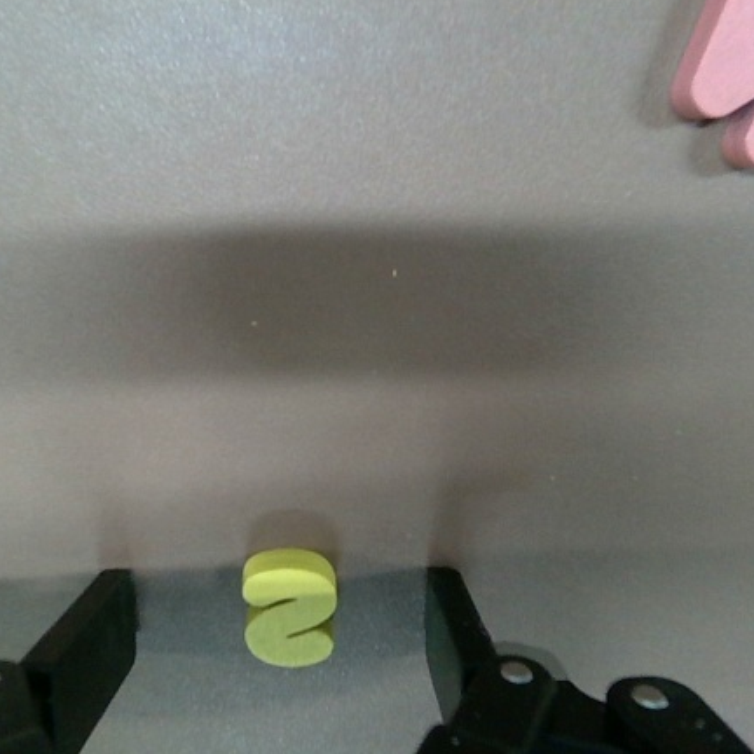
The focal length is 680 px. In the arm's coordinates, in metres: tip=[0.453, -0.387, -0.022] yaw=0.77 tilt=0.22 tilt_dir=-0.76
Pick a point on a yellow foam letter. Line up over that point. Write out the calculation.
Yellow foam letter: at (288, 583)
Spot straight below the gripper: (277, 598)
Gap right in the image ≈ 0.005 m
Gap up in the image ≈ 0.019 m
Image right, in the arm's axes = (cos(yaw), sin(yaw)) = (cos(0.77), sin(0.77)) = (0.718, 0.696)
Image up, in the arm's axes = (-sin(yaw), cos(yaw)) = (-0.696, 0.718)
Move = gap right × image right + gap up × image up = 0.005 × (0.718, 0.696) + 0.019 × (-0.696, 0.718) = (-0.010, 0.017) m
Target = tip + move = (0.453, -0.387) + (-0.010, 0.017) = (0.443, -0.370) m
Distance to move = √((-0.010)² + 0.017²) = 0.01972 m
Lined up already (within 0.02 m)? 0.01972 < 0.02, so yes
